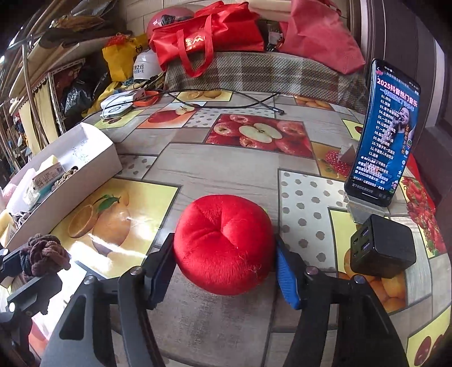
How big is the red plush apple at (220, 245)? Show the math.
True size ≈ 6.1 cm
Endpoints: (173, 245), (275, 245)
Size in the image = 275 - 173 = 102 px
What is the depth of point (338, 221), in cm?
14.8
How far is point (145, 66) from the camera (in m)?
0.569
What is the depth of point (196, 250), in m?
0.092
